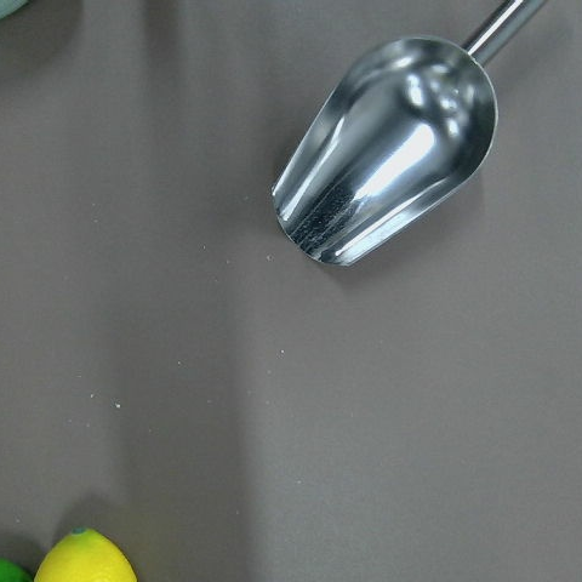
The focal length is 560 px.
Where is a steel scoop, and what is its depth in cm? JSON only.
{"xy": [387, 150], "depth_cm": 34.2}
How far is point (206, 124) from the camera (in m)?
0.38
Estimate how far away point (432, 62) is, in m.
0.33
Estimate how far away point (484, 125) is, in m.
0.33
